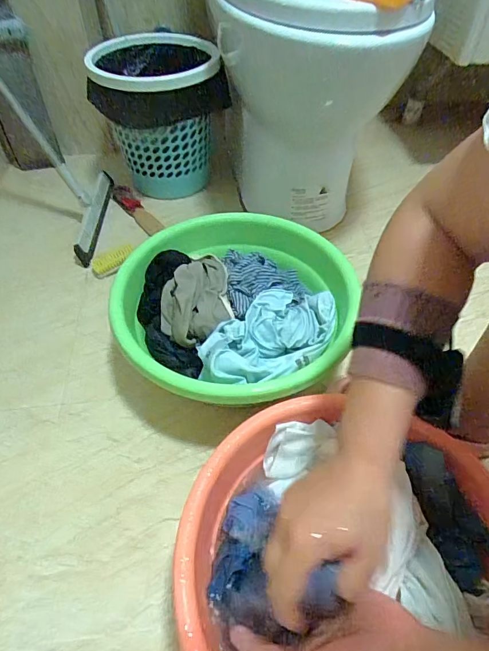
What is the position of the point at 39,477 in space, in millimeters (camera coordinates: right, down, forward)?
(-278, 207, 548)

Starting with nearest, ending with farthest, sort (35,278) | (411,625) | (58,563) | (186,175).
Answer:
(411,625) < (58,563) < (35,278) < (186,175)

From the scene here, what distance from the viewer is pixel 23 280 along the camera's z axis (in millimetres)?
789

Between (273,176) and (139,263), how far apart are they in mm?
417

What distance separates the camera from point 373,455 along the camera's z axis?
320 mm

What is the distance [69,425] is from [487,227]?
0.575 metres

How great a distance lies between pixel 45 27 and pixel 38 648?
3.752 feet

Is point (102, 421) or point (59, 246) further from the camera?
point (59, 246)

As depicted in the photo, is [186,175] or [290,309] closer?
[290,309]

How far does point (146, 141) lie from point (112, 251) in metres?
0.245

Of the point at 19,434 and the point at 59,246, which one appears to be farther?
the point at 59,246

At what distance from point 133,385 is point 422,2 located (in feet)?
2.169

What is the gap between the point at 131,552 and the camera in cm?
49.4

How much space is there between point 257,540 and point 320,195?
0.637 m

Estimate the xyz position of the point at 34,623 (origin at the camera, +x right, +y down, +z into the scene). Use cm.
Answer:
(-23.2, 33.1, 44.7)

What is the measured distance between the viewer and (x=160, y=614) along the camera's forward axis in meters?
0.454

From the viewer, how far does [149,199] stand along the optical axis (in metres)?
0.938

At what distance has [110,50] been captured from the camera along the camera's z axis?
32.87 inches

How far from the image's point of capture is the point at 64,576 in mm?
475

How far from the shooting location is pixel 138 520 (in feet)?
1.695

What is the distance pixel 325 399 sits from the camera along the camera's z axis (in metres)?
0.493

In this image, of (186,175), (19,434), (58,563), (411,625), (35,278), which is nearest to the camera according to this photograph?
(411,625)

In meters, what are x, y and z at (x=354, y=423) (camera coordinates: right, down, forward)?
(0.088, 0.079, 0.325)
